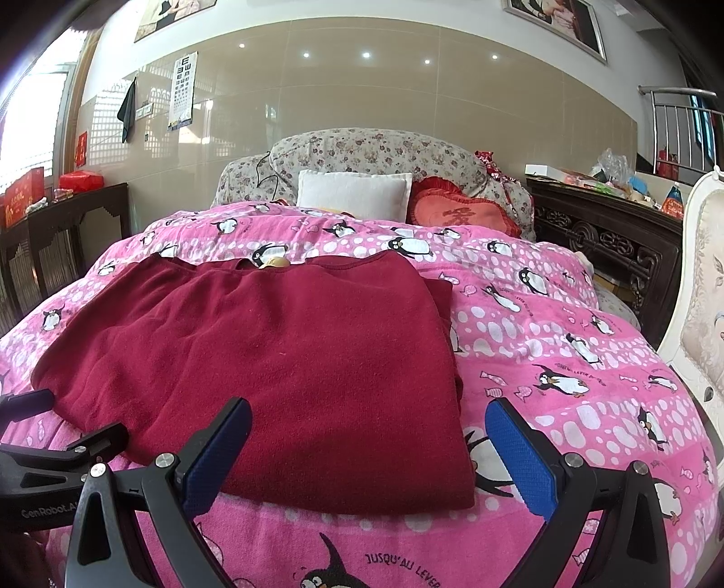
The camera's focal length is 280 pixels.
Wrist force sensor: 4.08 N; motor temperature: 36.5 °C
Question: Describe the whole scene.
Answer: This is a bedroom with shiny beige wall panels, a floral headboard and dark wooden furniture on both sides of the bed. A pink penguin-patterned cover is spread over the bed, with a dark red piece of fabric laid on it. Black gripper parts with blue pads show at the bottom of the view.

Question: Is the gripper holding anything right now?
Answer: No, its jaws are open and nothing is gripped between them.

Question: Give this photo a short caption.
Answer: Dark red cloth on a penguin-print bed

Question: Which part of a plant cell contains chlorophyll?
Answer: The chloroplasts

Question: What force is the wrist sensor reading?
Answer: The wrist force sensor reads 4.08 N.

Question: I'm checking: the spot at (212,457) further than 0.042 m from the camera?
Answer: Yes

